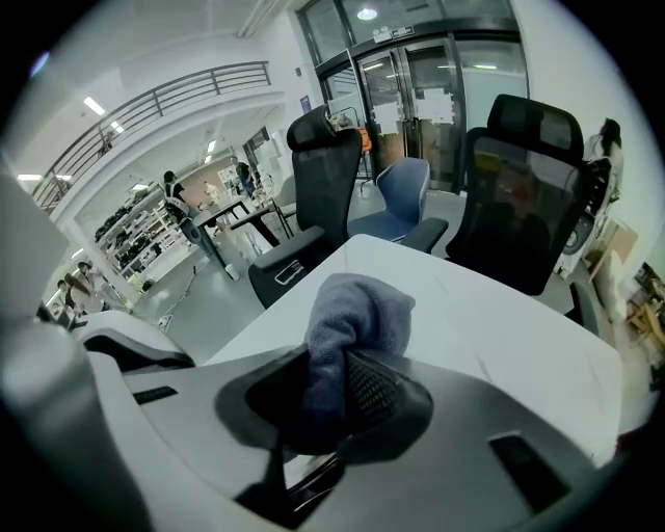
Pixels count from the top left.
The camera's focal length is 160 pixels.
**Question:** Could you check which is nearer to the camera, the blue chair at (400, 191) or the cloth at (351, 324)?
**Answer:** The cloth.

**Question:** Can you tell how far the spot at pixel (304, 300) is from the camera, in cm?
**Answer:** 27.6 cm.

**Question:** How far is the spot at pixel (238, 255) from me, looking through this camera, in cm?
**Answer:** 215.2 cm.

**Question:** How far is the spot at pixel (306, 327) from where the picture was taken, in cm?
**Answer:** 23.7 cm.

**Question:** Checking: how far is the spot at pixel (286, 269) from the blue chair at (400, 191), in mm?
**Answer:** 859 mm.

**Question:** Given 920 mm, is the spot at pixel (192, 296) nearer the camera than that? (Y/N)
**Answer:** N.

